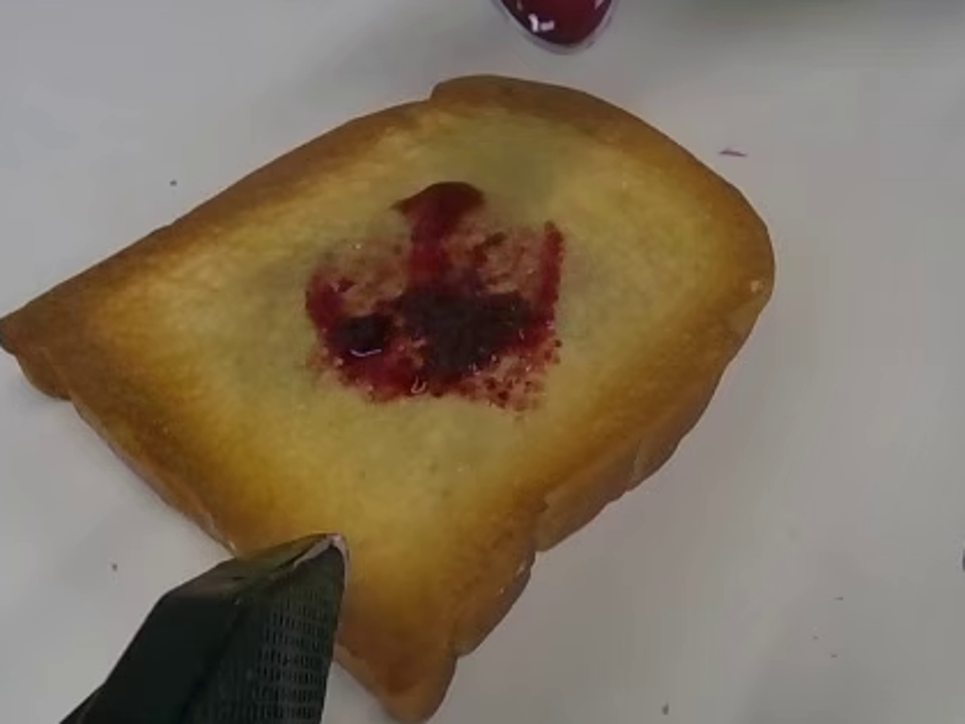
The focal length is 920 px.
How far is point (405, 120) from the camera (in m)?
0.214
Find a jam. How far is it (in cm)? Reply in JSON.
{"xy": [430, 309], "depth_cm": 18.2}
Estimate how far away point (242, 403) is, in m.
0.167
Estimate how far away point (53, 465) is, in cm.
17.8
